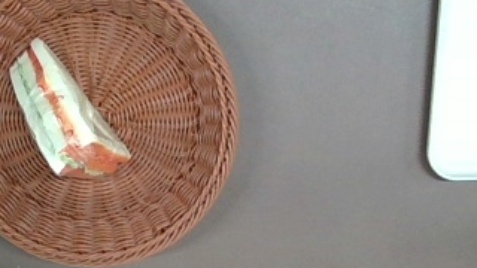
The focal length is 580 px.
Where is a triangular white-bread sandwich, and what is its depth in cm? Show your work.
Position in the image: (78, 142)
Edges: (15, 61), (101, 175)
Apparent size = √((101 − 15)² + (175 − 61)²) = 143 px
Real size ≈ 14.1 cm
Depth = focal length × real size ÷ apparent size = 580 × 14.1 ÷ 143 = 57.2 cm
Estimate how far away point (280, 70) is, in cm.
60.8
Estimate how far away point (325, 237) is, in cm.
64.9
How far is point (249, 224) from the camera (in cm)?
64.6
